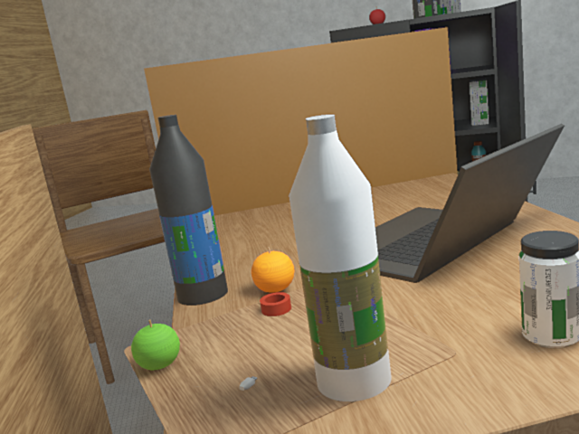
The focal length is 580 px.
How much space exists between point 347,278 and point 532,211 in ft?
2.453

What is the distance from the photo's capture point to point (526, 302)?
27.18 inches

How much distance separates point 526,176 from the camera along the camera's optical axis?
1035mm

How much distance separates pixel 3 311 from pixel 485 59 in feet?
6.346

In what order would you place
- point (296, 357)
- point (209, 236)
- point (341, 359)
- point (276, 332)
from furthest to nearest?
point (209, 236) > point (276, 332) > point (296, 357) > point (341, 359)

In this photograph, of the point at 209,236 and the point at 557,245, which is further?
the point at 209,236

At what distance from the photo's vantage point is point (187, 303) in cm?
98.5

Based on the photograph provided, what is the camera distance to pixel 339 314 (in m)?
0.617

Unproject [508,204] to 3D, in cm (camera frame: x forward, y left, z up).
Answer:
(105.4, -40.4, 2.2)

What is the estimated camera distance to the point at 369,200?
610mm

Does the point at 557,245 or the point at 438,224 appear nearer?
the point at 557,245

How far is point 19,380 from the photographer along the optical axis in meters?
1.078

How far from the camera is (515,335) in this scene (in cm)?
72.7

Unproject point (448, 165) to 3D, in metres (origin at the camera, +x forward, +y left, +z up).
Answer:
(1.625, -0.448, 0.144)

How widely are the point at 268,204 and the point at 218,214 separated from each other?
13.4 centimetres

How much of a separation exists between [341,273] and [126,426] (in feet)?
4.501

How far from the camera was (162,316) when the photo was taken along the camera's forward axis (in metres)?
2.487
